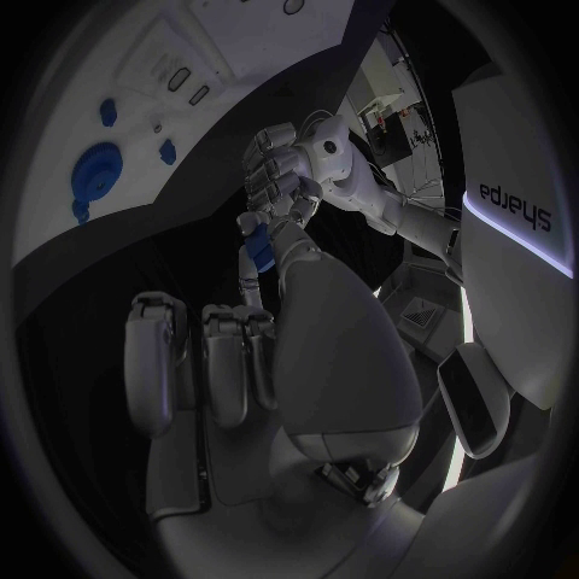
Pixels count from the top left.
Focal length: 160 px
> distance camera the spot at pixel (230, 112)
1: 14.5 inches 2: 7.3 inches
2
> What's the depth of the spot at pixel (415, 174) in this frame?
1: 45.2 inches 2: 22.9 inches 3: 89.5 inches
3
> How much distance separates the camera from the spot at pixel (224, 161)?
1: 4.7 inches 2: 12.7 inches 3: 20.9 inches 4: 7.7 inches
2
